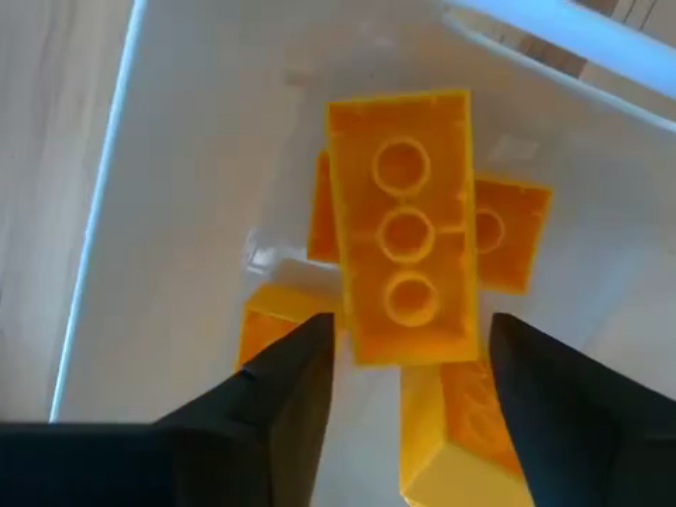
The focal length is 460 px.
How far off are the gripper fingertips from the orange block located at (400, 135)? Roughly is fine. ~0.05 m.
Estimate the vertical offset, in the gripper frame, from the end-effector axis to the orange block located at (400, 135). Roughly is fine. Up 0.05 m.
